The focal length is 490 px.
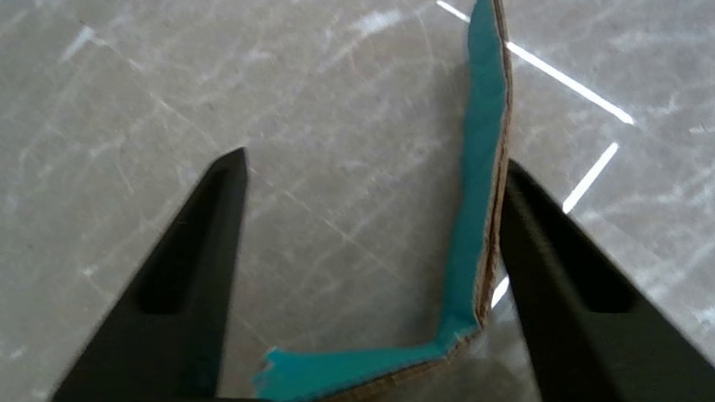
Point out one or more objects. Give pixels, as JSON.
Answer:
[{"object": "cardboard scrap", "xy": [483, 158]}]

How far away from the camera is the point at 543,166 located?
13.1 centimetres

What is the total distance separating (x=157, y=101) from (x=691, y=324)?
0.155 metres

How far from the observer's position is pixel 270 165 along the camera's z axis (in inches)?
5.46

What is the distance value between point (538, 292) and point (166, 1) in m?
0.144

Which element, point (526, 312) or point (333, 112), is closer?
point (526, 312)

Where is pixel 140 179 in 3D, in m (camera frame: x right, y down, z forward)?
(-0.065, -0.006, 0.141)

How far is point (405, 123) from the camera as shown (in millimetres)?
138

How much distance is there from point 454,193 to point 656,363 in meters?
0.068

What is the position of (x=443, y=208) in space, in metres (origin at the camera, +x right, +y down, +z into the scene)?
(0.022, 0.002, 0.131)

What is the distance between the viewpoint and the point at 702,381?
0.222ft

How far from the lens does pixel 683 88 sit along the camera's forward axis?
134 mm

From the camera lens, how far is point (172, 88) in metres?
0.149

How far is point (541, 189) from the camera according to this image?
103 millimetres

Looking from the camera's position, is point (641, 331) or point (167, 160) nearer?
point (641, 331)

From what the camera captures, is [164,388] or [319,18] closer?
[164,388]

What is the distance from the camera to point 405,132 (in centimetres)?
13.8

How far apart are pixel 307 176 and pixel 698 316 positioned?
10.1 cm
